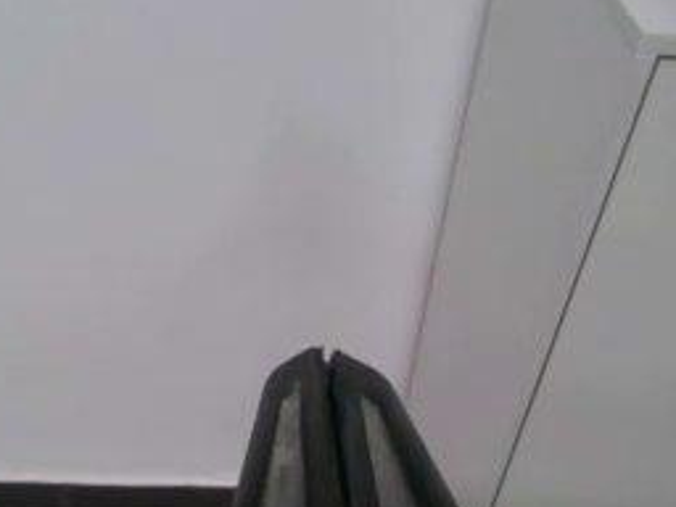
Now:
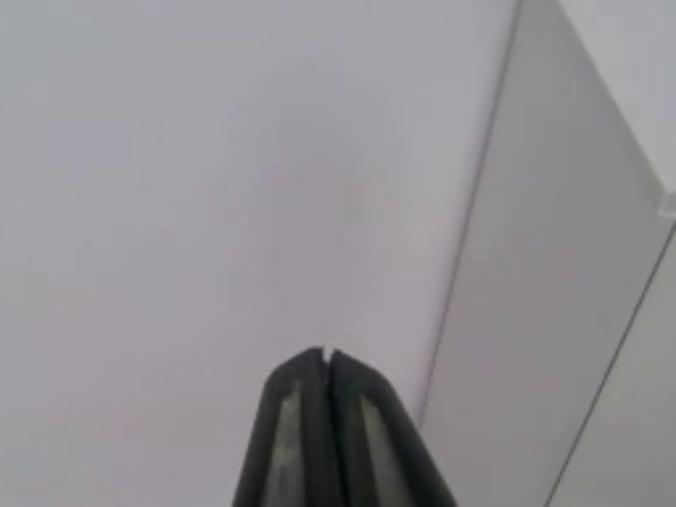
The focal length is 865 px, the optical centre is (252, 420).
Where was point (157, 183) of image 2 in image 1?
[155, 100]
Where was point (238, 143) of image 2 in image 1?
[235, 58]
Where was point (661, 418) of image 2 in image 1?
[646, 284]
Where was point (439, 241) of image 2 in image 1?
[432, 159]
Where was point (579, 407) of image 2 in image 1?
[567, 276]
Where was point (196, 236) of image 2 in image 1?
[195, 155]
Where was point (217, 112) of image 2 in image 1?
[214, 25]
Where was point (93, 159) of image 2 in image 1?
[93, 76]
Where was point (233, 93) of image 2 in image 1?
[229, 6]
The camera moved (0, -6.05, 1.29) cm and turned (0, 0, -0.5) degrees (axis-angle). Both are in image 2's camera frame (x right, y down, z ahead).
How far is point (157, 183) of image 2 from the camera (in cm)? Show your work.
In image 1: (155, 100)
Lens distortion: small
Corrected for the turn = (155, 100) rotated by (0, 0, 0.5) degrees = (158, 99)
Parallax in y = 99 - 183 = -84 px
Pixels from centre = 99 - 420 = -321 px
Depth = (focal length * move down - pixels from centre * move ahead) / parallax = (865 * (-6.05) - (-321) * 1.29) / (-84) = (-5233.25 - (-414.09)) / (-84) = -4819.16 / (-84) = 57.4 cm
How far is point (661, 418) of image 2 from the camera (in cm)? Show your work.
In image 1: (646, 284)
Lens distortion: small
Corrected for the turn = (646, 284) rotated by (0, 0, 0.5) degrees = (647, 287)
Parallax in y = 287 - 418 = -131 px
Pixels from centre = 287 - 420 = -133 px
Depth = (focal length * move down - pixels from centre * move ahead) / parallax = (865 * (-6.05) - (-133) * 1.29) / (-131) = (-5233.25 - (-171.57)) / (-131) = -5061.68 / (-131) = 38.6 cm
